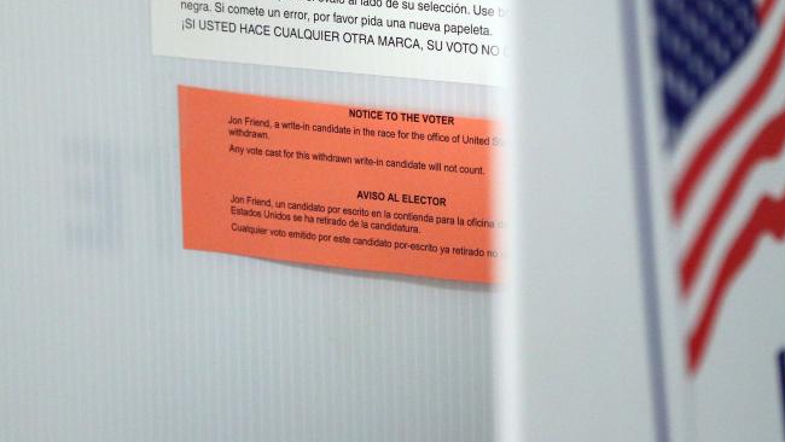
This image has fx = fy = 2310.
Question: If you stretched a string from the spot at <734, 68> straight to the orange notice sign near <339, 185>, how long would it be in inches? Round it. Say it as you would aloud.
Answer: twenty-three inches

Question: How far away from the viewer does the orange notice sign near <339, 185> sit in inches? Round it. Say it as you would aloud.
Answer: fifty-two inches

Question: depth from camera for the spot at <745, 324>
Report lengths in inches. Round it. Say it as you would aloud.
Answer: thirty-one inches

Question: I'd like to know the distance between the spot at <632, 68> and the spot at <745, 324>. Report lengths in inches. Round it. Say it as you would aloud.
Answer: four inches

Question: Estimate depth: the spot at <734, 68>. Report lengths in inches. Round it. Say it as you would aloud.
Answer: thirty inches

